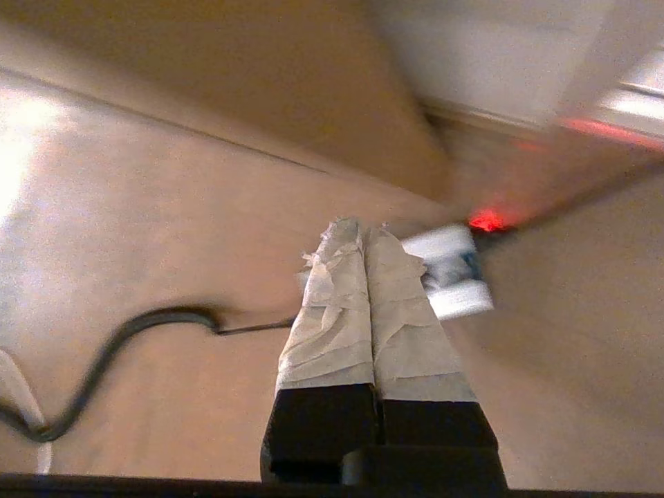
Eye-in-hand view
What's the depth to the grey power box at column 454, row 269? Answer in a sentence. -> Its depth is about 54.2 centimetres.
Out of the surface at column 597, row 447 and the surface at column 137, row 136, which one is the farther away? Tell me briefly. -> The surface at column 137, row 136, by depth.
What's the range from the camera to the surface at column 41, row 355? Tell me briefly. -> Approximately 85.4 centimetres.
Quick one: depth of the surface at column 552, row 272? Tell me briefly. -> Estimated at 55.8 centimetres.
